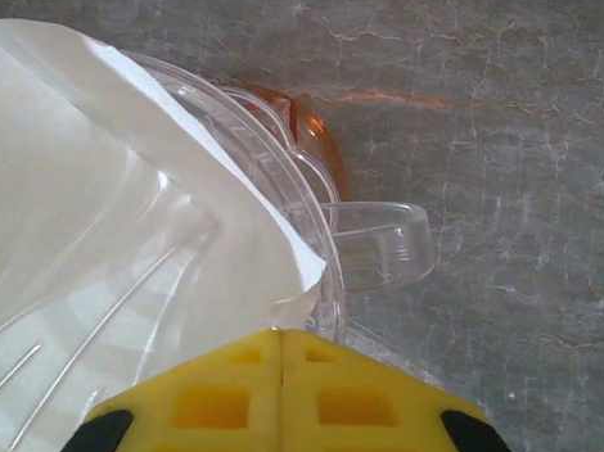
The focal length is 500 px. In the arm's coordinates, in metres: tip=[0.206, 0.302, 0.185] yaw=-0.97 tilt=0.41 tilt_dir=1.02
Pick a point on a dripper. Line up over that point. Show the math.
Dripper: pixel (381, 243)
Going straight down, the gripper lands at: (343, 210)
Error right in the picture ≈ 0.019 m
Error up in the picture ≈ -0.018 m
Picture right, in the arm's axes = (cos(yaw), sin(yaw)) = (cos(-0.97), sin(-0.97)) = (0.565, -0.825)
Picture up, in the arm's axes = (-sin(yaw), cos(yaw)) = (0.825, 0.565)
Move = error right * picture right + error up * picture up = 0.019 * (0.565, -0.825) + (-0.018) * (0.825, 0.565) = (-0.004, -0.026) m
Goal = tip + move = (0.206, 0.302) + (-0.004, -0.026) = (0.202, 0.276) m
Distance to move = sqrt((-0.004)^2 + (-0.026)^2) = 0.026 m
Lined up before the move (within 0.02 m)? 0.026 >= 0.02, so no
